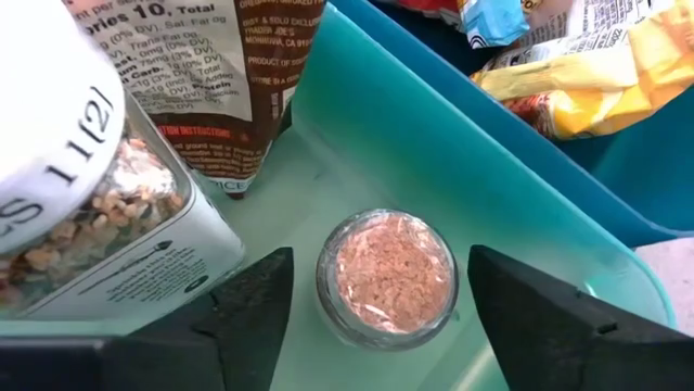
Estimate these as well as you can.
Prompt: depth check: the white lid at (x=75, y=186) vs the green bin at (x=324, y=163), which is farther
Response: green bin

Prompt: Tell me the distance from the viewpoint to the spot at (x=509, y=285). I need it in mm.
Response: 83

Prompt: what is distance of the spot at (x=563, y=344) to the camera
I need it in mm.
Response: 66

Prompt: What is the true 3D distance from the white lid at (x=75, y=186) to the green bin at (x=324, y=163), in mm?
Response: 113

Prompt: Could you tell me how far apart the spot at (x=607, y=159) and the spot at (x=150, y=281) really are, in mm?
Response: 196

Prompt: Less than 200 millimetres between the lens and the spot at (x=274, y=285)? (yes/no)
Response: Yes

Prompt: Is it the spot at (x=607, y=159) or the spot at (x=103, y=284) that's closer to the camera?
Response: spot at (x=103, y=284)

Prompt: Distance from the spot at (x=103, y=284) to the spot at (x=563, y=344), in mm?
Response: 95

